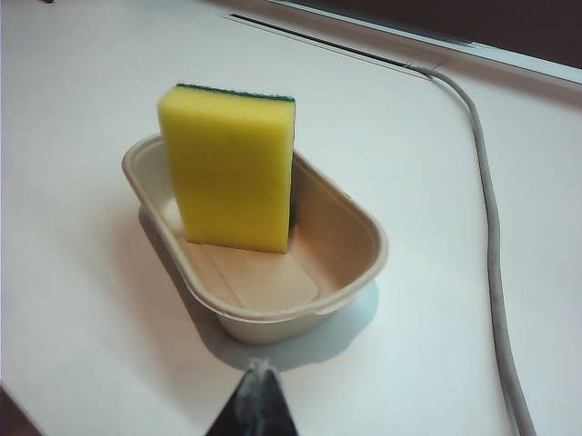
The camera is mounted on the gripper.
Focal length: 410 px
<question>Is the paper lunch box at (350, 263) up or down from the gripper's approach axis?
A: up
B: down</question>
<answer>B</answer>
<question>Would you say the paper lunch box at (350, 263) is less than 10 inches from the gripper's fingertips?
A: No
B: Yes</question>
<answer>B</answer>
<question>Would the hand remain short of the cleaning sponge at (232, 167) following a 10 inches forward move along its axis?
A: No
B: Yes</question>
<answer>A</answer>
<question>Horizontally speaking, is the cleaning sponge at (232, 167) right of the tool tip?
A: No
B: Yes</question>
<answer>A</answer>
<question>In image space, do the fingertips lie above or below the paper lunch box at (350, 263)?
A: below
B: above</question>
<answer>A</answer>
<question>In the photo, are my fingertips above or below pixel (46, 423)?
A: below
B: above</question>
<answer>B</answer>
